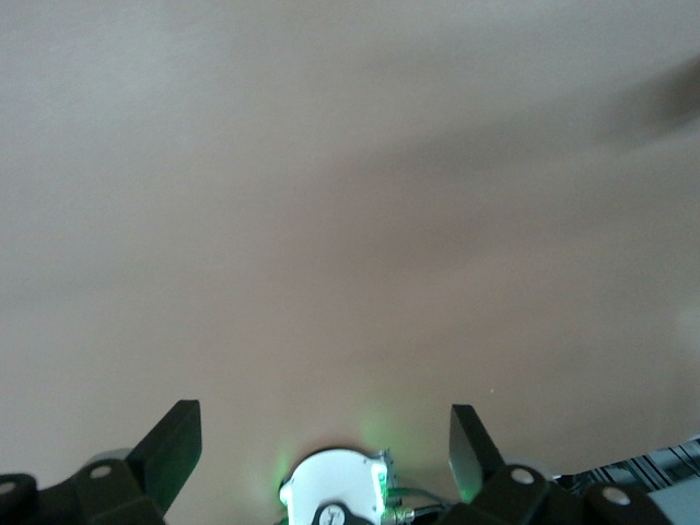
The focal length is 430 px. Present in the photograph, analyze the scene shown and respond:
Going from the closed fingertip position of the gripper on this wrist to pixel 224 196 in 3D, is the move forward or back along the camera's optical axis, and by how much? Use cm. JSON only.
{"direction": "forward", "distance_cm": 33.7}

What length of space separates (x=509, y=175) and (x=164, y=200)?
0.425 metres

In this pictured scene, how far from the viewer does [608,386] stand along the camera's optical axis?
0.745 m

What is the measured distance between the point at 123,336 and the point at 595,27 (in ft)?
2.272

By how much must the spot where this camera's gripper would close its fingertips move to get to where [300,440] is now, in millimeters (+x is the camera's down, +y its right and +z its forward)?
(221, -77, 528)

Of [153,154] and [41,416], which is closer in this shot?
[153,154]

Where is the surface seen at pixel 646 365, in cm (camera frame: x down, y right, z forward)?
(17.3, 51.5, 73.7)

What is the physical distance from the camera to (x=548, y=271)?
61.7 cm

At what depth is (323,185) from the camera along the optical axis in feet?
1.682

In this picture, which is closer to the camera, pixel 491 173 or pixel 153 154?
pixel 153 154

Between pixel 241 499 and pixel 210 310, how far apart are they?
1.270 feet

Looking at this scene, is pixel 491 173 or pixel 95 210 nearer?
pixel 95 210

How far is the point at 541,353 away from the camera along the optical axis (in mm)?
686

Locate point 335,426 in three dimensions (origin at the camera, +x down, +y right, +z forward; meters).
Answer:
(0.259, -0.030, 0.689)

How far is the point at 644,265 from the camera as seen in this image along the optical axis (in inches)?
25.16

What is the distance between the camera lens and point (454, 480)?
795 mm

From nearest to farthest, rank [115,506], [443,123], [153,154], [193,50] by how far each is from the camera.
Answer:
[115,506], [193,50], [153,154], [443,123]

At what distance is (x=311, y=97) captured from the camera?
0.468 m

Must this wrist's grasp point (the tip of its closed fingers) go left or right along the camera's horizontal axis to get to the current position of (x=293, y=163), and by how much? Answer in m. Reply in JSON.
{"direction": "left", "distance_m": 0.060}

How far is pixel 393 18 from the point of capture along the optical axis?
0.444 meters

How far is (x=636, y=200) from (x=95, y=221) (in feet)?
2.309

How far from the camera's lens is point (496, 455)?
117mm

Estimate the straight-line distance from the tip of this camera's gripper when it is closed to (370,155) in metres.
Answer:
0.394

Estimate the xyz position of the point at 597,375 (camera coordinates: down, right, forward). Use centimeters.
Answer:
(18.8, 42.3, 72.9)

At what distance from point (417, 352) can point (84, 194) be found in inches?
19.13

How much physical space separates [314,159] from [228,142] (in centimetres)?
9.9

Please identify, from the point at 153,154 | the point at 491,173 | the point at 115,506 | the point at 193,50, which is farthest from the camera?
the point at 491,173
